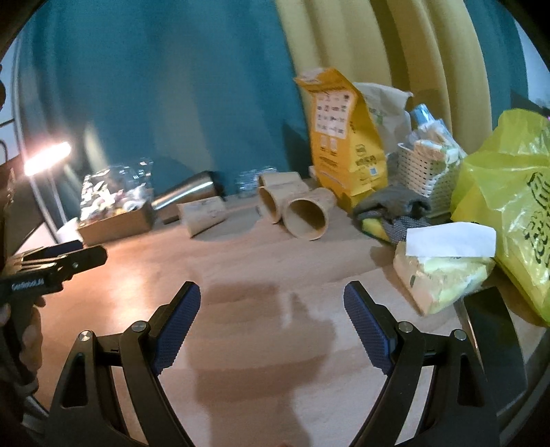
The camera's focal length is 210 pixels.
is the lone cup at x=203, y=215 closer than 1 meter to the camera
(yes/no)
Yes
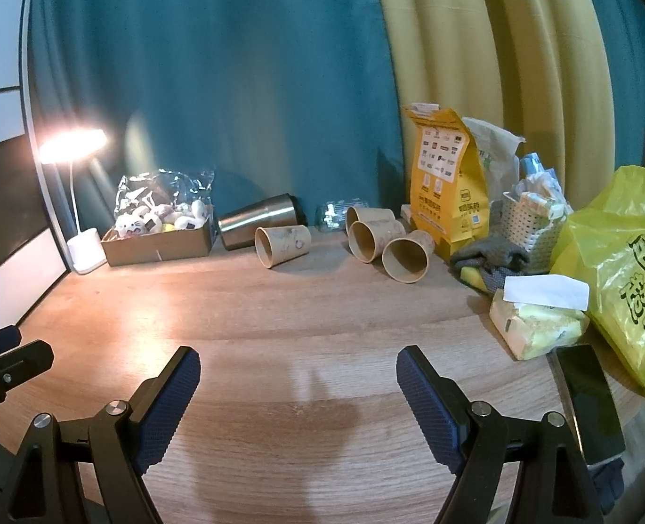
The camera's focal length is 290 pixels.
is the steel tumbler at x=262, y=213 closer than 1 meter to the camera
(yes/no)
Yes
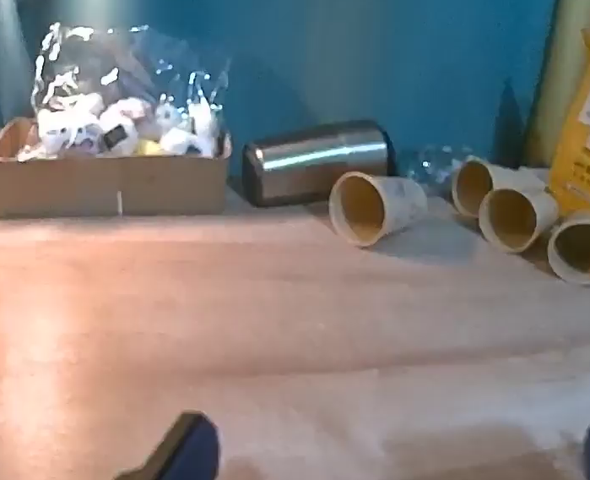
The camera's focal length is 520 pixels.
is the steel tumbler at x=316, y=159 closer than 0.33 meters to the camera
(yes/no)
No
